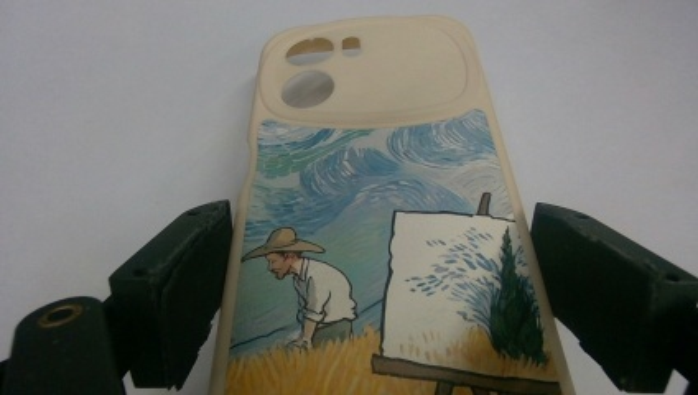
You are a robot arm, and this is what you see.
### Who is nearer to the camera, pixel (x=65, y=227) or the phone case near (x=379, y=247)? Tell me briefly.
The phone case near (x=379, y=247), I think.

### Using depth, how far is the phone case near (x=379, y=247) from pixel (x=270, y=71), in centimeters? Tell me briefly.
About 7.6 centimeters apart.

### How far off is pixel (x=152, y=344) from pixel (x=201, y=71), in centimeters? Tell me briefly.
~14.5 centimeters

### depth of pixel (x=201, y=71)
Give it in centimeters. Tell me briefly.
I'd estimate 17.1 centimeters.

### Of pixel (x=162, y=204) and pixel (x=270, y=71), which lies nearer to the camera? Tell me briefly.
I'd say pixel (x=270, y=71).

